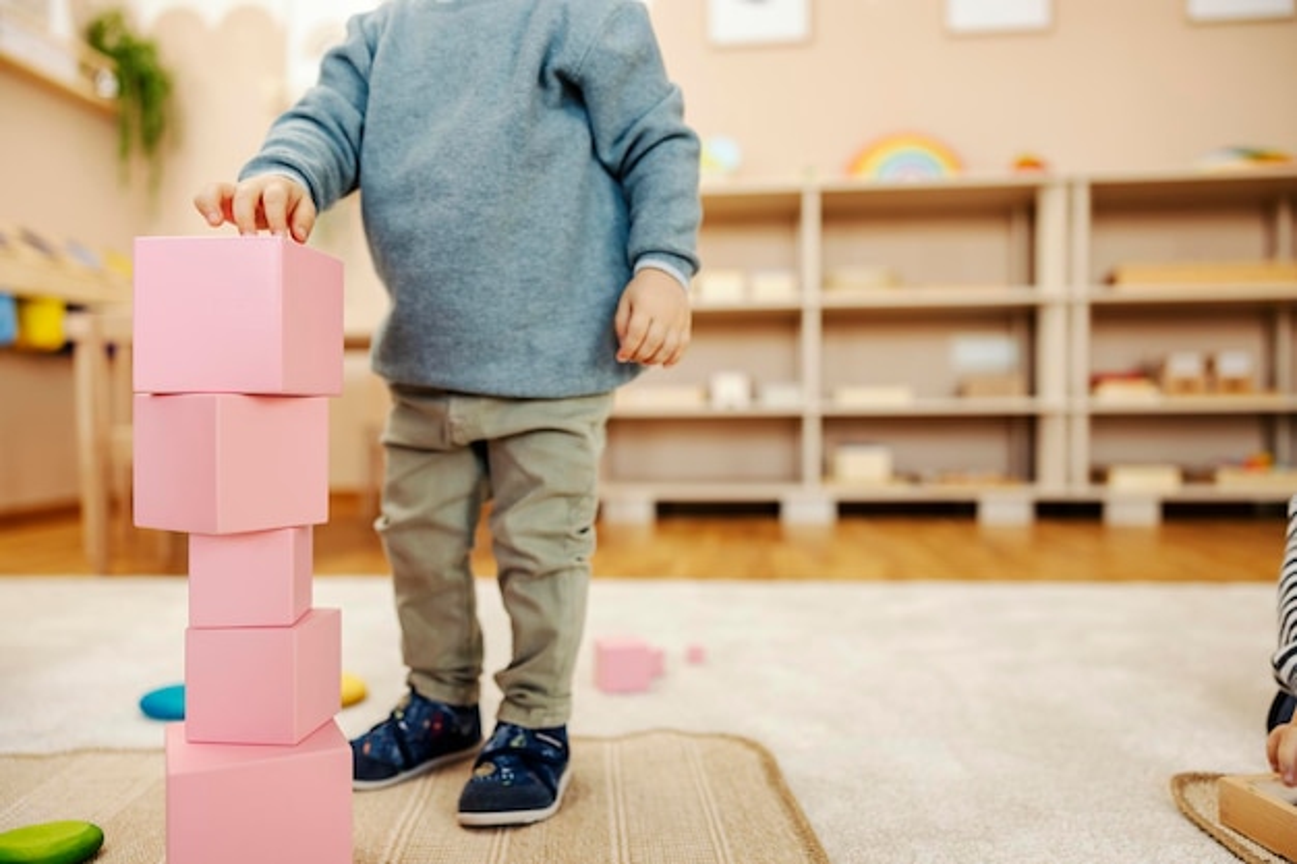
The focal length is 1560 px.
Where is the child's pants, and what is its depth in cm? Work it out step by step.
Pixel: (523, 537)
Opposite edges: (490, 400), (502, 720)
Size in the image = √((502 - 490)² + (720 - 400)²) = 320 px
Real size ≈ 27.4 cm
Depth = focal length · real size / size in the image = 1560 · 27.4 / 320 = 133.6 cm
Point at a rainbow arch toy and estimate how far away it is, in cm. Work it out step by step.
Pixel: (906, 158)
Opposite edges: (852, 160), (958, 158)
Size in the image = √((958 - 852)² + (160 - 158)²) = 106 px
Real size ≈ 23.6 cm
Depth = focal length · real size / size in the image = 1560 · 23.6 / 106 = 347.3 cm
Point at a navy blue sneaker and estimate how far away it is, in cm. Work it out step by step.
Pixel: (415, 742)
Opposite edges: (353, 767), (479, 713)
Size in the image = √((479 - 353)² + (767 - 713)²) = 137 px
Real size ≈ 11.9 cm
Depth = focal length · real size / size in the image = 1560 · 11.9 / 137 = 135.5 cm
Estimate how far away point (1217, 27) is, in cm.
349.0
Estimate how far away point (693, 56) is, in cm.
363.0
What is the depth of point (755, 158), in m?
3.633
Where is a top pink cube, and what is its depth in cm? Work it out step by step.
Pixel: (237, 318)
Opposite edges: (135, 305), (340, 328)
Size in the image = √((340 - 135)² + (328 - 305)²) = 206 px
Real size ≈ 14.0 cm
Depth = focal length · real size / size in the image = 1560 · 14.0 / 206 = 106.0 cm
